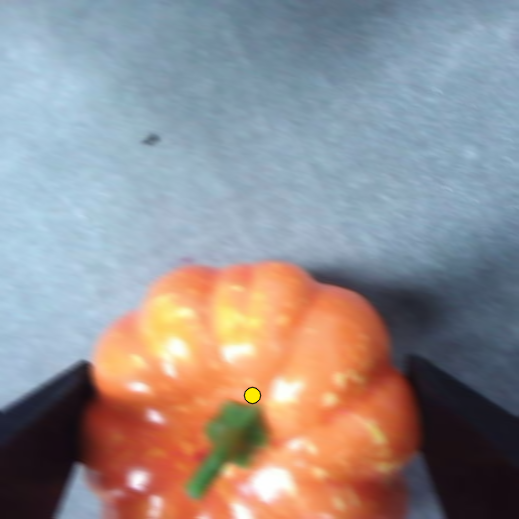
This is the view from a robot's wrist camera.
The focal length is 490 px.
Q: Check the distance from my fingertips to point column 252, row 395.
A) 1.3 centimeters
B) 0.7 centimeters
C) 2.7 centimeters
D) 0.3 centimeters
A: C)
